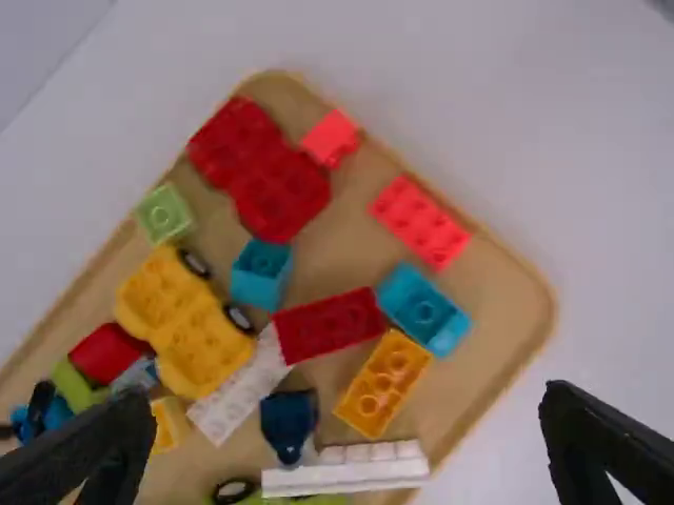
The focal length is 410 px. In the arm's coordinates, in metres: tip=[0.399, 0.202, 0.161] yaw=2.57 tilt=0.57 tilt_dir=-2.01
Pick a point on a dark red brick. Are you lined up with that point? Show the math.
Dark red brick: at (329, 327)
Going straight down, the gripper lands at: (369, 341)
Gap right in the picture ≈ -0.024 m
Gap up in the picture ≈ 0.010 m
Picture right, in the arm's axes = (cos(yaw), sin(yaw)) = (cos(2.57), sin(2.57)) = (-0.841, 0.541)
Picture up, in the arm's axes = (-sin(yaw), cos(yaw)) = (-0.541, -0.841)
Move = gap right · picture right + gap up · picture up = -0.024 · (-0.841, 0.541) + 0.010 · (-0.541, -0.841) = (0.015, -0.021) m
Target = tip + move = (0.399, 0.202) + (0.015, -0.021) = (0.414, 0.181) m
Length of the move = √(0.015² + (-0.021)²) = 0.026 m
Lined up (within 0.02 m)? 0.026 ≥ 0.02, so no
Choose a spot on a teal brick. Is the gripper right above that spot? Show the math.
Teal brick: at (423, 307)
Going straight down, the gripper lands at: (369, 341)
Gap right in the picture ≈ 0.035 m
Gap up in the picture ≈ 0.021 m
Picture right, in the arm's axes = (cos(yaw), sin(yaw)) = (cos(2.57), sin(2.57)) = (-0.841, 0.541)
Picture up, in the arm's axes = (-sin(yaw), cos(yaw)) = (-0.541, -0.841)
Move = gap right · picture right + gap up · picture up = 0.035 · (-0.841, 0.541) + 0.021 · (-0.541, -0.841) = (-0.041, 0.001) m
Target = tip + move = (0.399, 0.202) + (-0.041, 0.001) = (0.358, 0.203) m
Length of the move = √((-0.041)² + 0.001²) = 0.041 m
Lined up (within 0.02 m)? 0.041 ≥ 0.02, so no
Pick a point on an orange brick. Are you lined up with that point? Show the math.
Orange brick: at (384, 382)
Going straight down, the gripper lands at: (369, 341)
Gap right in the picture ≈ 0.010 m
Gap up in the picture ≈ -0.025 m
Picture right, in the arm's axes = (cos(yaw), sin(yaw)) = (cos(2.57), sin(2.57)) = (-0.841, 0.541)
Picture up, in the arm's axes = (-sin(yaw), cos(yaw)) = (-0.541, -0.841)
Move = gap right · picture right + gap up · picture up = 0.010 · (-0.841, 0.541) + (-0.025) · (-0.541, -0.841) = (0.005, 0.026) m
Target = tip + move = (0.399, 0.202) + (0.005, 0.026) = (0.404, 0.228) m
Length of the move = √(0.005² + 0.026²) = 0.026 m
Lined up (within 0.02 m)? 0.026 ≥ 0.02, so no
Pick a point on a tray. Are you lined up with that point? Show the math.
Tray: at (506, 285)
Going straight down, the gripper lands at: (369, 341)
Gap right in the picture ≈ 0.092 m
Gap up in the picture ≈ 0.035 m
Picture right, in the arm's axes = (cos(yaw), sin(yaw)) = (cos(2.57), sin(2.57)) = (-0.841, 0.541)
Picture up, in the arm's axes = (-sin(yaw), cos(yaw)) = (-0.541, -0.841)
Move = gap right · picture right + gap up · picture up = 0.092 · (-0.841, 0.541) + 0.035 · (-0.541, -0.841) = (-0.096, 0.020) m
Target = tip + move = (0.399, 0.202) + (-0.096, 0.020) = (0.303, 0.222) m
Length of the move = √((-0.096)² + 0.020²) = 0.098 m
Lined up (within 0.02 m)? 0.098 ≥ 0.02, so no
